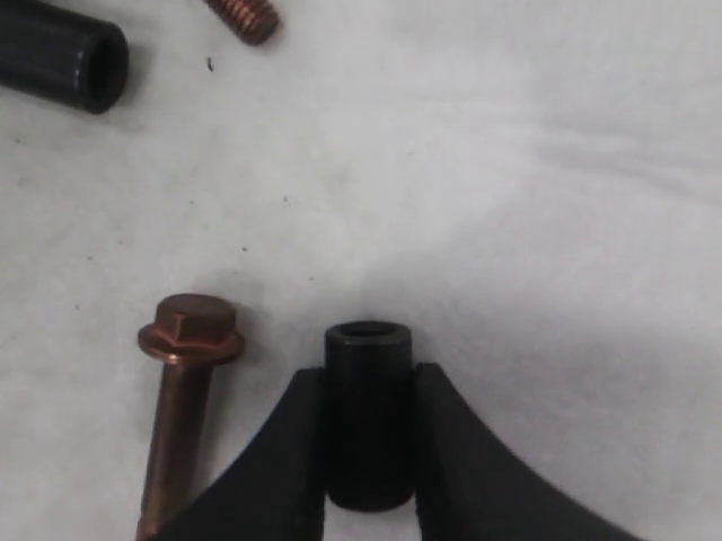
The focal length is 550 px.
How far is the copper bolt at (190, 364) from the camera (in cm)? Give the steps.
True span ≈ 4.0 cm
Edge pixels: (189, 495), (191, 294)
Apparent span = √((191 - 189)² + (495 - 294)²) = 201 px
Depth = focal length · true span / apparent span = 550 · 4.0 / 201 = 10.9 cm
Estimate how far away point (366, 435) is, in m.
0.099
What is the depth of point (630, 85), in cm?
10.5
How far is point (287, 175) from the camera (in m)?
0.108
